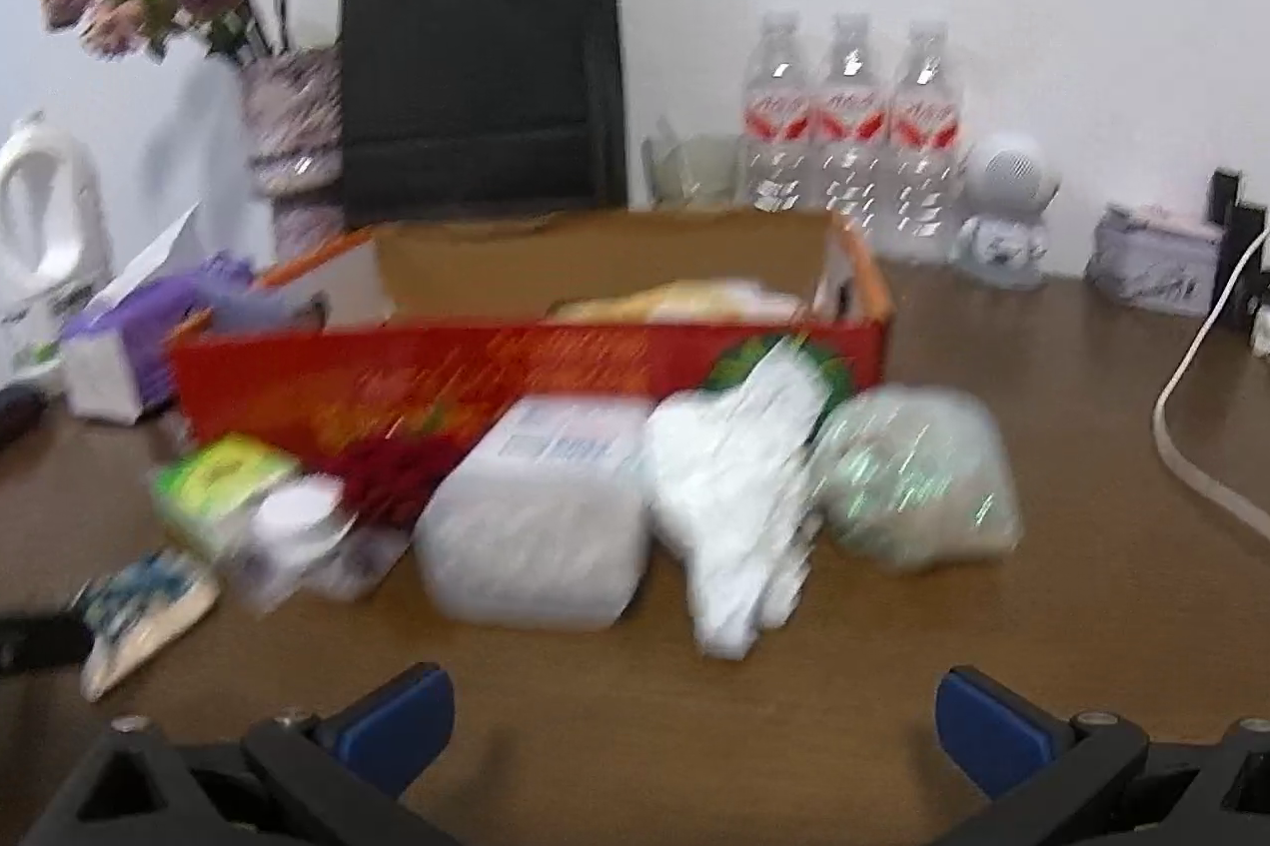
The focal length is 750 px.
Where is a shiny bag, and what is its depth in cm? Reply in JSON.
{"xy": [913, 474], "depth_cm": 22.4}
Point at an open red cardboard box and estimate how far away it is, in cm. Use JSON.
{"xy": [516, 374], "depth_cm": 27.2}
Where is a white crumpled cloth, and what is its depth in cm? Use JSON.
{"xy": [745, 495], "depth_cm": 22.5}
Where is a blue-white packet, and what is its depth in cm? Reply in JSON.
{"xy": [145, 604], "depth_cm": 21.1}
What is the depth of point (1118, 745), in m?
0.08
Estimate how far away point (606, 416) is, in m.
0.26
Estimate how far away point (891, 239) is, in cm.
62.5
